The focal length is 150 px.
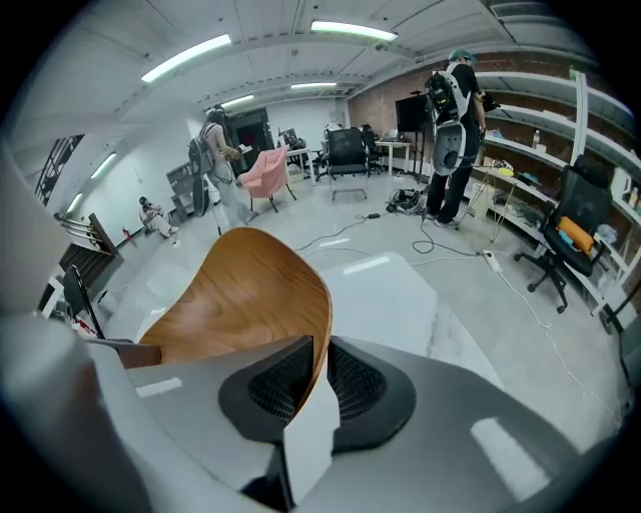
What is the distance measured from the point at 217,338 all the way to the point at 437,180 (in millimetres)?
1901

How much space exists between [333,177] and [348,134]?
4.818ft

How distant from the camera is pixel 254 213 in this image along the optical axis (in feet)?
6.83

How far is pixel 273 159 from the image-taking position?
2.07 m

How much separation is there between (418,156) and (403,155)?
0.59 metres

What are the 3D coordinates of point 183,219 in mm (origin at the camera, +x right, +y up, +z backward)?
(-3483, 1068, -3005)

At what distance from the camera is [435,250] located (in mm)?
1041

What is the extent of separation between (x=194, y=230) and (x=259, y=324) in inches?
121.25

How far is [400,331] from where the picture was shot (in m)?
0.28

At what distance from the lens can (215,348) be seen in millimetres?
143

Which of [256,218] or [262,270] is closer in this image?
[262,270]

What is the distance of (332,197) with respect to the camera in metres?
2.20

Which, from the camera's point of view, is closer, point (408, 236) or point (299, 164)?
point (408, 236)

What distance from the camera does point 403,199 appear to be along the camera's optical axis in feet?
5.57

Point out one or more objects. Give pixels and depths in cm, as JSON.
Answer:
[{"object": "wooden chair", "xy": [239, 291], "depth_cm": 19.1}]

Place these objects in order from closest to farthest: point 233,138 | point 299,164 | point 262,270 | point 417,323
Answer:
point 262,270 < point 417,323 < point 299,164 < point 233,138

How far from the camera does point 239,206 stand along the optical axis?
171.8cm

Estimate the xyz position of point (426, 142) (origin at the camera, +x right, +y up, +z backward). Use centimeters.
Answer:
(210.3, 237.5, -218.5)
